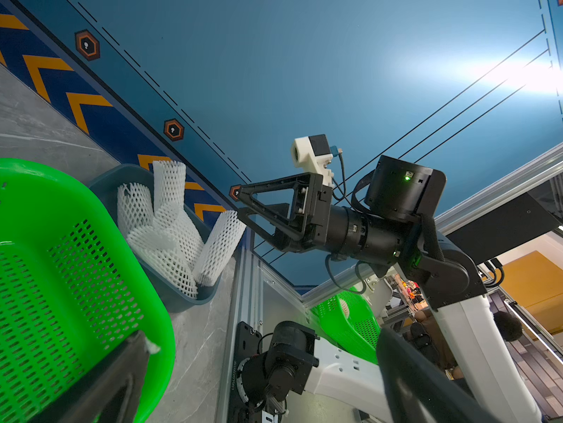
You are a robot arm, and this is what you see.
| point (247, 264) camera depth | 63.6 centimeters. |
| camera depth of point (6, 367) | 20.5 centimeters. |
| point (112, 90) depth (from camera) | 44.6 centimeters. |
